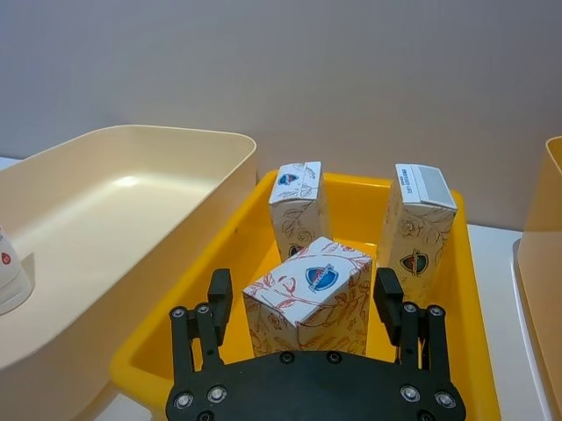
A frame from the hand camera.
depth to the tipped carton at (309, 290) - 6.4 inches
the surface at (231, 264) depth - 10.6 inches
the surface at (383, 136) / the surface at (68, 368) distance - 13.1 inches
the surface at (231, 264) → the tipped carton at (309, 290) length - 4.7 inches
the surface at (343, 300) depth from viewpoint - 6.8 inches
